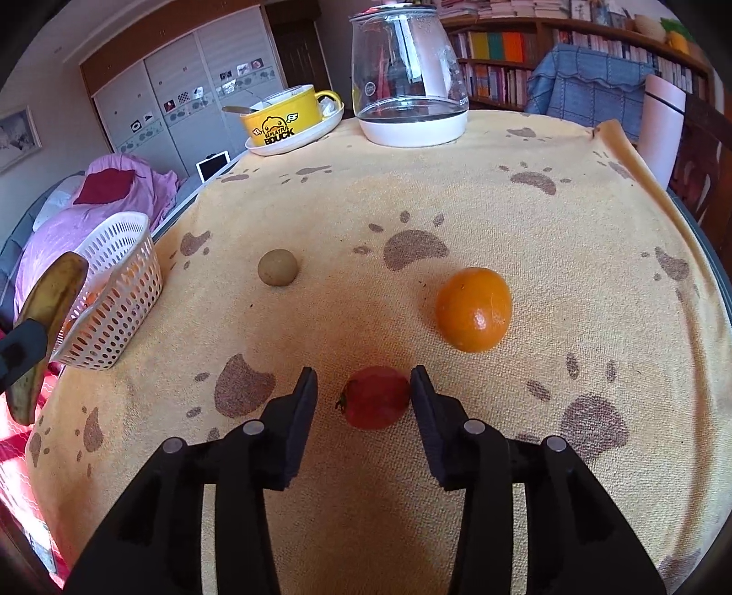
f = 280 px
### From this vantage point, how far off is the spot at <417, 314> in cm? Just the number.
15.5

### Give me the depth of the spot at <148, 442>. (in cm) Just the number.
12.8

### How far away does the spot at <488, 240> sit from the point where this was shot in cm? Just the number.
17.9

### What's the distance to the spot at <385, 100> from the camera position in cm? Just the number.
27.5

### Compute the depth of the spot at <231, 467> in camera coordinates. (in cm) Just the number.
5.8

